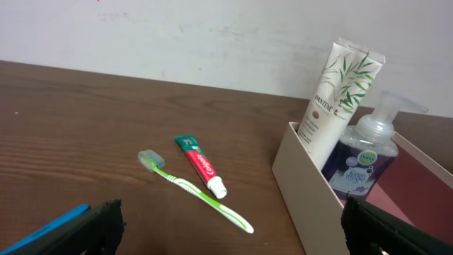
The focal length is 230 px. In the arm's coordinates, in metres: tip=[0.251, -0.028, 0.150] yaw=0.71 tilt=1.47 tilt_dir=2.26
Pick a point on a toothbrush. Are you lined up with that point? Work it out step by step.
Toothbrush: pixel (151, 160)
Spot straight below the gripper: below the picture
Offset right in the picture ≈ -0.079 m
Offset up in the picture ≈ 0.189 m
Picture right, in the arm's axes = (cos(yaw), sin(yaw)) = (cos(0.71), sin(0.71)) = (0.758, 0.652)
Picture up, in the arm's axes = (-sin(yaw), cos(yaw)) = (-0.652, 0.758)
Move = offset right × picture right + offset up × picture up = -0.079 × (0.758, 0.652) + 0.189 × (-0.652, 0.758) = (-0.183, 0.092) m
Goal = tip + move = (0.251, -0.028) + (-0.183, 0.092) = (0.068, 0.064) m
Length of the move = √((-0.183)² + 0.092²) = 0.205 m
Lined up (within 0.02 m)? 0.205 ≥ 0.02, so no
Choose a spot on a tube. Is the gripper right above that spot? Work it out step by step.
Tube: pixel (354, 64)
Spot straight below the gripper: below the picture
Offset right in the picture ≈ 0.128 m
Offset up in the picture ≈ 0.175 m
Picture right, in the arm's axes = (cos(yaw), sin(yaw)) = (cos(0.71), sin(0.71)) = (0.758, 0.652)
Picture up, in the arm's axes = (-sin(yaw), cos(yaw)) = (-0.652, 0.758)
Move = offset right × picture right + offset up × picture up = 0.128 × (0.758, 0.652) + 0.175 × (-0.652, 0.758) = (-0.017, 0.216) m
Goal = tip + move = (0.251, -0.028) + (-0.017, 0.216) = (0.234, 0.188) m
Length of the move = √((-0.017)² + 0.216²) = 0.217 m
Lined up (within 0.02 m)? 0.217 ≥ 0.02, so no
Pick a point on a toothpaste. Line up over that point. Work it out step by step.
Toothpaste: pixel (186, 141)
Spot straight below the gripper: below the picture
Offset right in the picture ≈ -0.039 m
Offset up in the picture ≈ 0.245 m
Picture right, in the arm's axes = (cos(yaw), sin(yaw)) = (cos(0.71), sin(0.71)) = (0.758, 0.652)
Picture up, in the arm's axes = (-sin(yaw), cos(yaw)) = (-0.652, 0.758)
Move = offset right × picture right + offset up × picture up = -0.039 × (0.758, 0.652) + 0.245 × (-0.652, 0.758) = (-0.189, 0.160) m
Goal = tip + move = (0.251, -0.028) + (-0.189, 0.160) = (0.062, 0.132) m
Length of the move = √((-0.189)² + 0.160²) = 0.248 m
Lined up to begin with (within 0.02 m)? 0.248 ≥ 0.02, so no
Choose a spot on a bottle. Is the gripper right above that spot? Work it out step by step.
Bottle: pixel (364, 154)
Spot straight below the gripper: below the picture
Offset right in the picture ≈ 0.199 m
Offset up in the picture ≈ 0.176 m
Picture right, in the arm's axes = (cos(yaw), sin(yaw)) = (cos(0.71), sin(0.71)) = (0.758, 0.652)
Picture up, in the arm's axes = (-sin(yaw), cos(yaw)) = (-0.652, 0.758)
Move = offset right × picture right + offset up × picture up = 0.199 × (0.758, 0.652) + 0.176 × (-0.652, 0.758) = (0.036, 0.263) m
Goal = tip + move = (0.251, -0.028) + (0.036, 0.263) = (0.287, 0.235) m
Length of the move = √(0.036² + 0.263²) = 0.265 m
Lined up (within 0.02 m)? 0.265 ≥ 0.02, so no
